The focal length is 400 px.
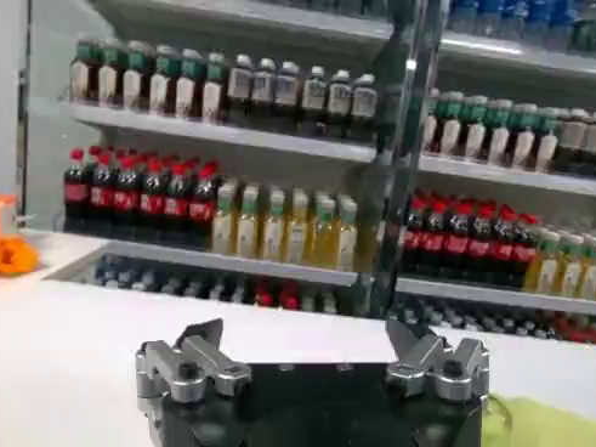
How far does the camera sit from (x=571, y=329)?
4.292 feet

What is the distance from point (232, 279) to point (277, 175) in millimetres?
397

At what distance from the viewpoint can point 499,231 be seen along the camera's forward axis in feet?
3.990

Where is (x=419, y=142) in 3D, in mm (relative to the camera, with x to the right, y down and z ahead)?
(314, -210, 1055)

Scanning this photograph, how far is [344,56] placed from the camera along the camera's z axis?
4.411ft

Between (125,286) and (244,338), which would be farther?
(125,286)

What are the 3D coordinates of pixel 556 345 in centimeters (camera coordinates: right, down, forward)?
(43.3, 20.5, 68.0)

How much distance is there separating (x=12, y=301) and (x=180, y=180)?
2.117 ft

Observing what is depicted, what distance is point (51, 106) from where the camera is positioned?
106.1 cm

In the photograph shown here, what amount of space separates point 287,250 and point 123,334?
709 millimetres

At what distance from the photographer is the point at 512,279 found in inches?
49.10

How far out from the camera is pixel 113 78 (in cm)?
109.0

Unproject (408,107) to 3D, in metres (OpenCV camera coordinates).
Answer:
(0.280, -0.296, 1.034)

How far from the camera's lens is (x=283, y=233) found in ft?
3.851

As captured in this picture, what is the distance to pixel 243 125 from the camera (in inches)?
44.91

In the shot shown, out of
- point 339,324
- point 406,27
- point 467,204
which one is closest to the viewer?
point 339,324

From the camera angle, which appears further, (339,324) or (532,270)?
(532,270)

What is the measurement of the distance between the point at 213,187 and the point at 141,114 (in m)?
0.274

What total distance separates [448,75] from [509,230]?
554 mm

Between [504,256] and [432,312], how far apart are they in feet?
0.920

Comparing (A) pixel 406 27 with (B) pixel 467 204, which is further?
(B) pixel 467 204

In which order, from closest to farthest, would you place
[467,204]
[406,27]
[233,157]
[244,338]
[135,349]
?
[135,349] < [244,338] < [406,27] < [467,204] < [233,157]

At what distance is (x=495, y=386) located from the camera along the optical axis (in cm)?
50.6
